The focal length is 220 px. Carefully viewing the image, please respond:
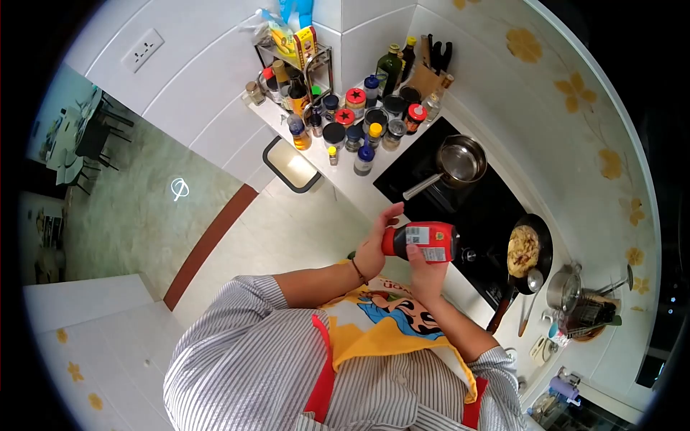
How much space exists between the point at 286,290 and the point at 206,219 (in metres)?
1.647

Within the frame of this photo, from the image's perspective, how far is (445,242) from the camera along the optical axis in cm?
35.2

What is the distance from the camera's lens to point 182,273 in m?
1.579

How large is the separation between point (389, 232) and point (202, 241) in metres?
1.799

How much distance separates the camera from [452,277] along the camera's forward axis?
750 mm

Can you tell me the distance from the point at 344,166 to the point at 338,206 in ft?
2.019

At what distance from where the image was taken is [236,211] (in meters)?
1.575

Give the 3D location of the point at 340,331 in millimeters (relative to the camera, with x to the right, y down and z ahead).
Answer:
(-23, 133, 271)

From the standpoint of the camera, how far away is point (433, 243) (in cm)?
36.3

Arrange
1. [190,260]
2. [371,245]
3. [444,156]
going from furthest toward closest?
[190,260] > [444,156] > [371,245]

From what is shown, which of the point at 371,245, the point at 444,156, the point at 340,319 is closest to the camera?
the point at 340,319

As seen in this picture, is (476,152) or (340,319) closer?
(340,319)

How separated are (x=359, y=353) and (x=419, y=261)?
0.214 m

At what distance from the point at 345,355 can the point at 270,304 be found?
21.0 cm

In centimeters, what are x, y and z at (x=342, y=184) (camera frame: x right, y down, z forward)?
(-5.8, -16.4, 77.6)

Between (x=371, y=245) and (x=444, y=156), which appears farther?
(x=444, y=156)

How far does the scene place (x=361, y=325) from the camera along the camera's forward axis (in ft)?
0.982

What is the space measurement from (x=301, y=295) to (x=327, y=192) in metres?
1.068

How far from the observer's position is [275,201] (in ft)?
5.106

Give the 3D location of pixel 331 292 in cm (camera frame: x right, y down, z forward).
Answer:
(-5.0, 11.5, 40.0)

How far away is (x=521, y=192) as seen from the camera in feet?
2.627

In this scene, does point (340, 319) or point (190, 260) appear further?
point (190, 260)

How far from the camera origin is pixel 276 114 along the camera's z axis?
759 millimetres
